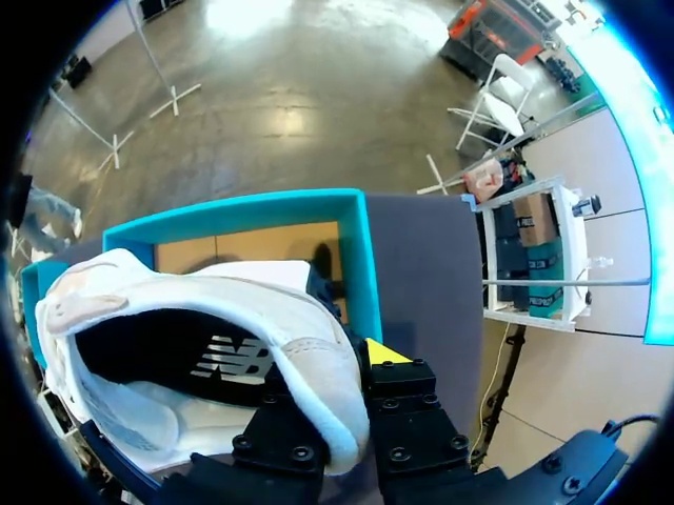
dist the spot at [375, 140] to the spot at [393, 296]? Give it in cm. Number only.
Answer:
120.2
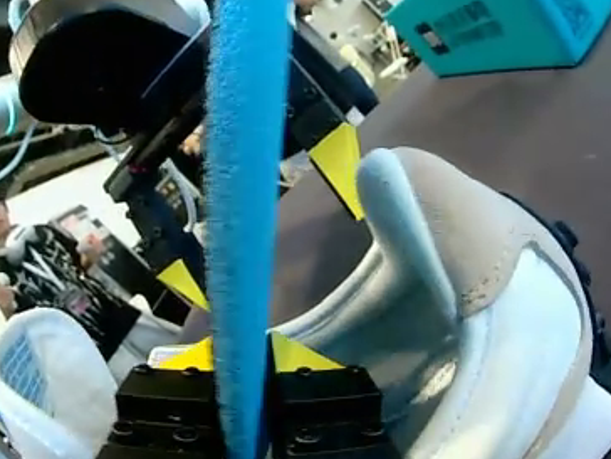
dist the spot at [141, 343] to the spot at [470, 120]? Give it in cm. Number only.
Answer:
148.3
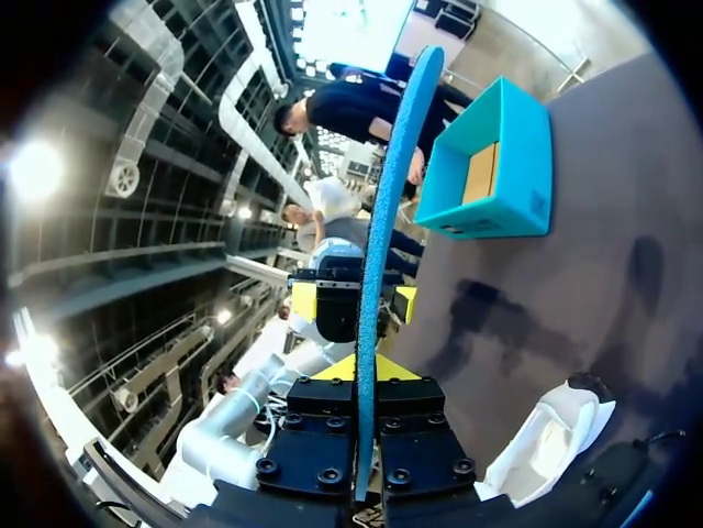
dist the spot at [460, 317] to the spot at [209, 212]? Give it in cm. Number only.
Answer:
563.8
